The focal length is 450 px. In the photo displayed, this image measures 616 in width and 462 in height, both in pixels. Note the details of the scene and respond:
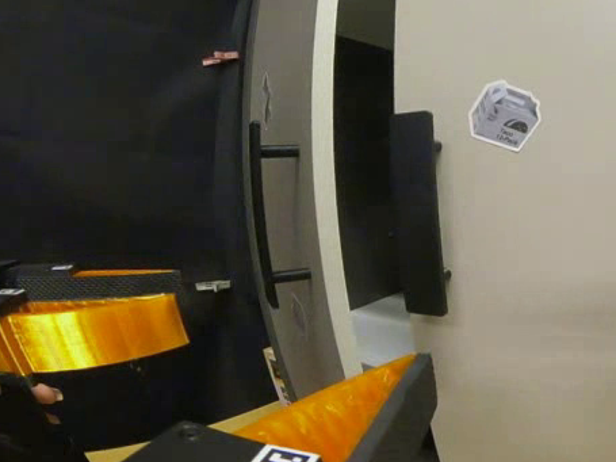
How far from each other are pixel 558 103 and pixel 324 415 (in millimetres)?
219

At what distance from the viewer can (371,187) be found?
61.5 centimetres

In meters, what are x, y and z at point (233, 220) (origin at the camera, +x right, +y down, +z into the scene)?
(-0.159, -0.020, 0.907)

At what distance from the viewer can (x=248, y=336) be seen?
96.1 centimetres

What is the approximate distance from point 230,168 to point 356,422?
2.665ft

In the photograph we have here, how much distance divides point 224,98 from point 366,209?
45.2cm

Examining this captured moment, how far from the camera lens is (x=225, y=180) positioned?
2.930ft

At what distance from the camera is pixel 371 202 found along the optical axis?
2.027 feet

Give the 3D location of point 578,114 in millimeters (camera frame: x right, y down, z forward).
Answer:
(148, -74, 198)

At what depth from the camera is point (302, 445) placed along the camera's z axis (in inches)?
4.08

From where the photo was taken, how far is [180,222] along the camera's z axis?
0.94 meters

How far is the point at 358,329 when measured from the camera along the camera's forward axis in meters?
0.54

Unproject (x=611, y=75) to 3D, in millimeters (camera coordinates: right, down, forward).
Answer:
(161, -98, 179)

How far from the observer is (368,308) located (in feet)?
2.01

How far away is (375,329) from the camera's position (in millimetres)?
533
